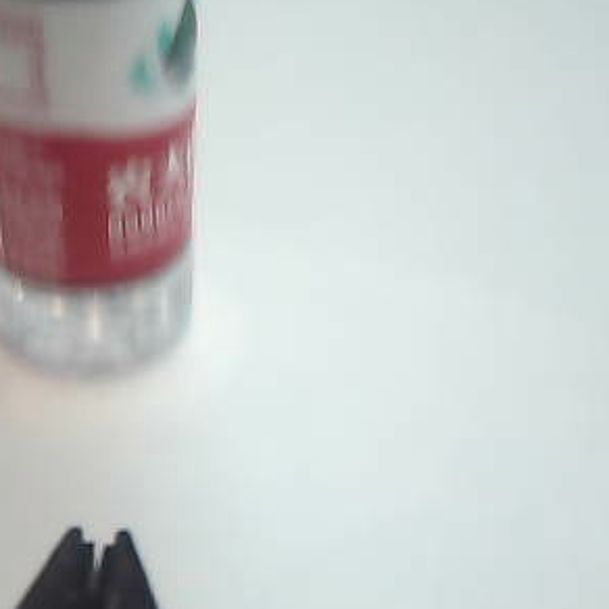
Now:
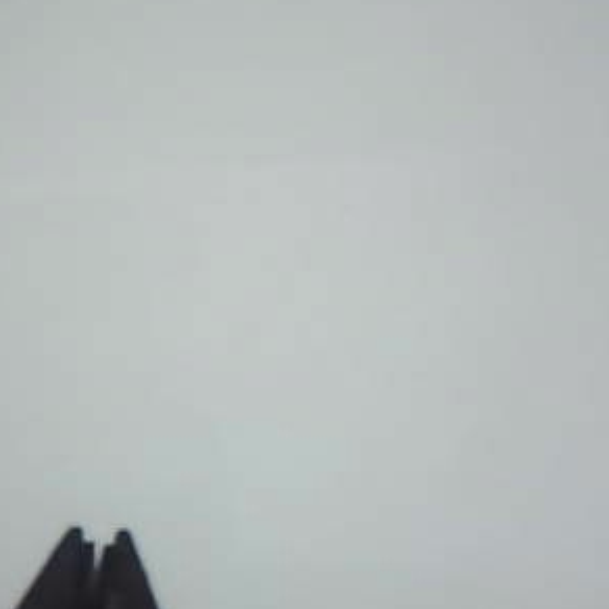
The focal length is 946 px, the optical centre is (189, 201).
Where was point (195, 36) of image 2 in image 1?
[604, 173]
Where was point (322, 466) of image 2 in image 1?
out of view
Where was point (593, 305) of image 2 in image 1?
out of view
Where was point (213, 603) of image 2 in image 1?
out of view
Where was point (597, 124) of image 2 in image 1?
out of view
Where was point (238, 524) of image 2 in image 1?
out of view
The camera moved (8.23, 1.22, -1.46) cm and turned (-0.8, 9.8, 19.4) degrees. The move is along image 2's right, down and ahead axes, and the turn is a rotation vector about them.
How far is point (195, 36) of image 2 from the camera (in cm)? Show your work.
In image 1: (604, 173)
Lens distortion: small
Corrected for the turn = (604, 173) rotated by (0.8, -9.8, -19.4) degrees = (394, 59)
Disparity in x = 394 - 195 = 199 px
Pixels from centre = 394 - 189 = 205 px
Depth = (focal length * move right - pixels from centre * move ahead) / disparity = (946 * 8.23 - 205 * (-1.46)) / 199 = (7785.58 - (-299.3)) / 199 = 8084.88 / 199 = 40.6 cm
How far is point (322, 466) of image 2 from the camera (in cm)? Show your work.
In image 1: out of view, so can't triangulate
Depth by eye: about 23.2 cm
